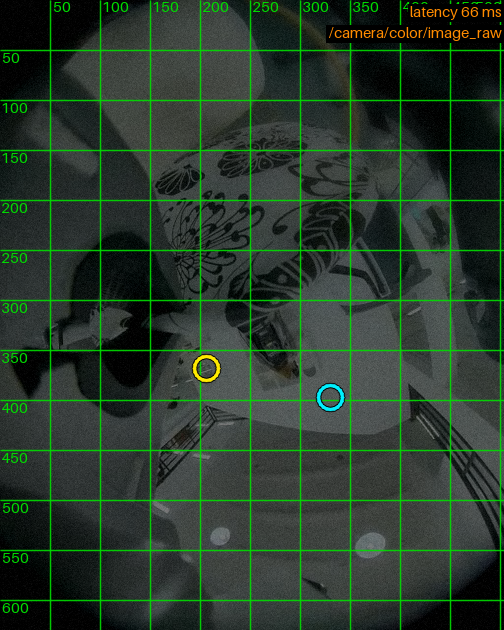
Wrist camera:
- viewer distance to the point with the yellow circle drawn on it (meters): 2.9
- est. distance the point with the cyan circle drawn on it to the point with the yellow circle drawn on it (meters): 2.4
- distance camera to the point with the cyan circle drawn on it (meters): 2.1
